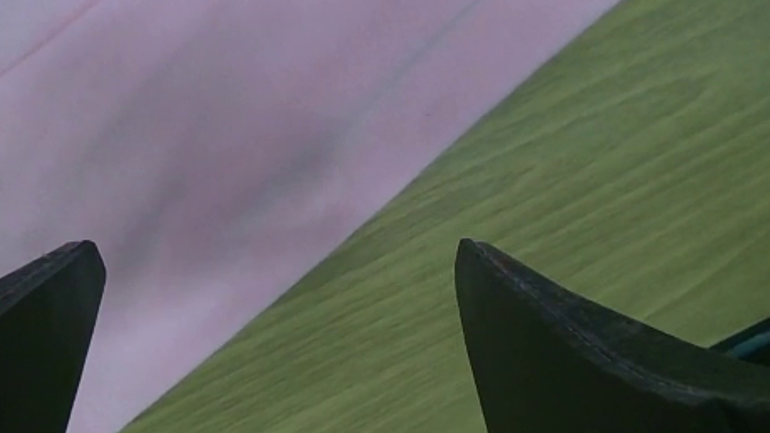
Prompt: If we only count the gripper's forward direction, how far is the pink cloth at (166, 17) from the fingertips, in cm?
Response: approx. 6.1 centimeters

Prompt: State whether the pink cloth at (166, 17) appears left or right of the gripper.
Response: left

